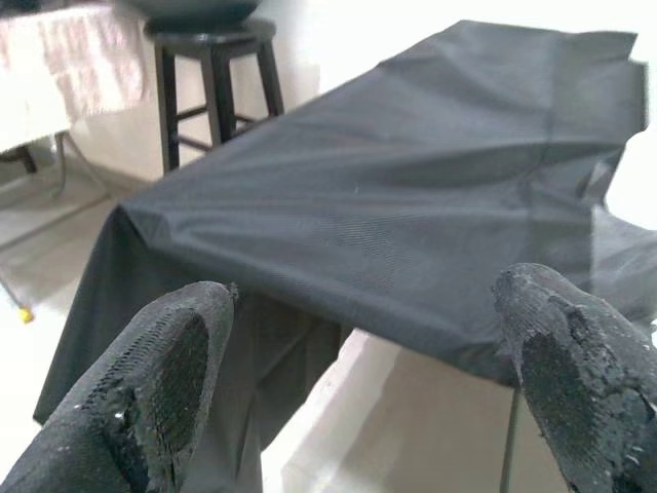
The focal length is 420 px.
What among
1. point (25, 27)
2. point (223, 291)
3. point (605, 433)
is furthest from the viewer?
point (25, 27)

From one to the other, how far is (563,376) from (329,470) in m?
0.825

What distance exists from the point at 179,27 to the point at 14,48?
0.324m

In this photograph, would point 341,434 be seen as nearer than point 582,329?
No

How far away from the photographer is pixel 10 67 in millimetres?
814

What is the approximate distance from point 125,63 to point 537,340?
114.1 cm

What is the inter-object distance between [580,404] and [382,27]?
3.134 ft

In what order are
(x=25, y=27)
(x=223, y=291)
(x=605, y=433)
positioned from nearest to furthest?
(x=605, y=433)
(x=223, y=291)
(x=25, y=27)

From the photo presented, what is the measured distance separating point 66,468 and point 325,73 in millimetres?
1043

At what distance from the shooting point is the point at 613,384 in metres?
0.061

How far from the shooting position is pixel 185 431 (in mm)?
73

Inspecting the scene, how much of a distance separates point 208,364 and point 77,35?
1.066 metres

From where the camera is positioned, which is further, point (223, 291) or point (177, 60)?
point (177, 60)

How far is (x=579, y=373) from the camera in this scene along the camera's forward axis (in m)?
0.066

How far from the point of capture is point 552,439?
0.074 metres

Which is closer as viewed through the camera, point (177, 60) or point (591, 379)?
point (591, 379)

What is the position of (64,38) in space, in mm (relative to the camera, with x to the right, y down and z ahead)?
(-568, -435, 865)

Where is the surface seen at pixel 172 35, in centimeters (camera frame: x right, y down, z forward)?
(-31.7, -41.5, 81.5)

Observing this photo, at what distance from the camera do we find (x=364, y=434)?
2.724 ft

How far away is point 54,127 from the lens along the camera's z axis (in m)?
0.917

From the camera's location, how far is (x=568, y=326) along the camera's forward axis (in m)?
0.071

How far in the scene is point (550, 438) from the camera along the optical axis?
0.075 metres

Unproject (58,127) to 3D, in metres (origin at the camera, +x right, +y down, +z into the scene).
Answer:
(-0.618, -0.261, 0.920)
